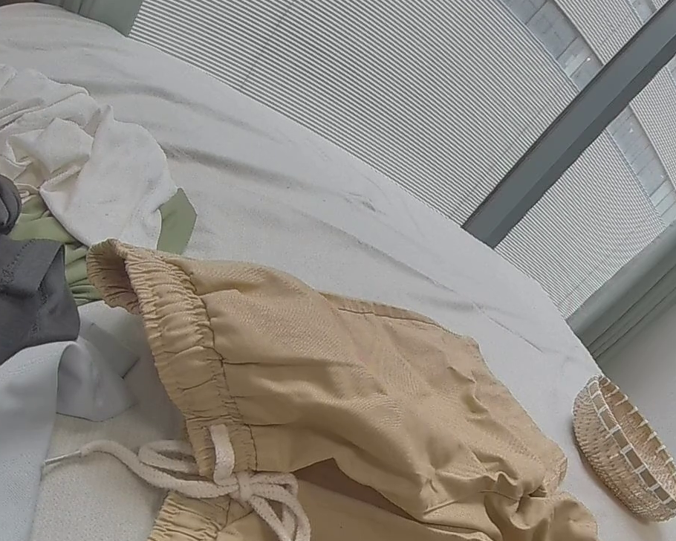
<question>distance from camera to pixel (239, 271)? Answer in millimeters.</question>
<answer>209 mm</answer>
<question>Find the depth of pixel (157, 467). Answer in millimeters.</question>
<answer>161 mm</answer>
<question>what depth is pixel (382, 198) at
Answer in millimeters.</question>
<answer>906 mm</answer>
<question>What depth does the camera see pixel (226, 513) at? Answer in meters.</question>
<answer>0.158 m</answer>
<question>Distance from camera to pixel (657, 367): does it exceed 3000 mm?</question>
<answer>no</answer>
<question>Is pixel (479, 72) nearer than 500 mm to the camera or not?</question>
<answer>no</answer>
